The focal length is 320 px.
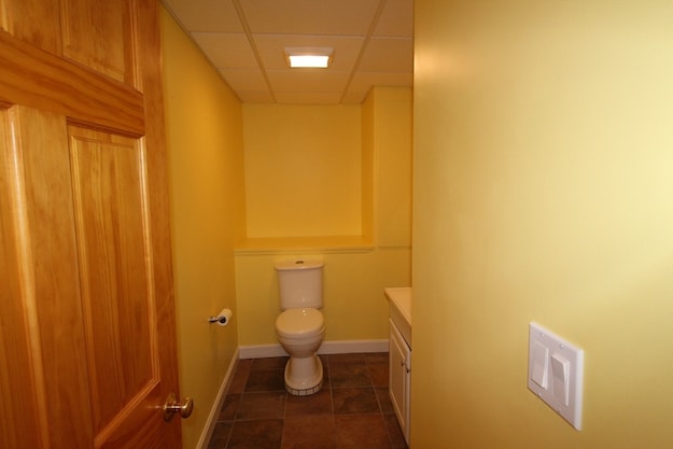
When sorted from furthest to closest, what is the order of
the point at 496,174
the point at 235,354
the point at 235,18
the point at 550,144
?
the point at 235,354 > the point at 235,18 > the point at 496,174 > the point at 550,144

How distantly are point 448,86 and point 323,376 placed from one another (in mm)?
2353

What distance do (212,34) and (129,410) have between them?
1.74m

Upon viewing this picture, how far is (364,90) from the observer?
271cm

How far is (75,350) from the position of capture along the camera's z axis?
0.60 meters

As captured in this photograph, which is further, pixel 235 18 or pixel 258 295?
pixel 258 295

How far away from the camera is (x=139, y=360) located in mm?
798

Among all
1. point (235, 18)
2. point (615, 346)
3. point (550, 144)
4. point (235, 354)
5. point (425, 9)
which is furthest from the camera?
point (235, 354)

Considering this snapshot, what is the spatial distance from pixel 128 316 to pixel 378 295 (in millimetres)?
2333

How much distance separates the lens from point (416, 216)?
1184 mm

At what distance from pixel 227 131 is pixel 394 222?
60.8 inches

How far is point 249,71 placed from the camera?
223cm

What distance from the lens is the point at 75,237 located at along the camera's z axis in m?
0.60

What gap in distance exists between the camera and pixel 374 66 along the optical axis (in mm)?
2181

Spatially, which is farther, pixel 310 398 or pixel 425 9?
pixel 310 398

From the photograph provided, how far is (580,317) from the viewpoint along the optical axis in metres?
0.50

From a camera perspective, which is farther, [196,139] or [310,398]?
[310,398]

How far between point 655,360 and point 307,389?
230cm

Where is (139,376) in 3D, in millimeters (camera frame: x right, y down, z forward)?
(-492, 380, 798)

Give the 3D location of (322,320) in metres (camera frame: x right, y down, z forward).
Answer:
(-0.11, 0.73, 2.44)

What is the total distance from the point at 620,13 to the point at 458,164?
1.53ft

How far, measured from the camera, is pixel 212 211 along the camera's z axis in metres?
2.09

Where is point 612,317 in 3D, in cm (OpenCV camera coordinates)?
(38, 13, 44)
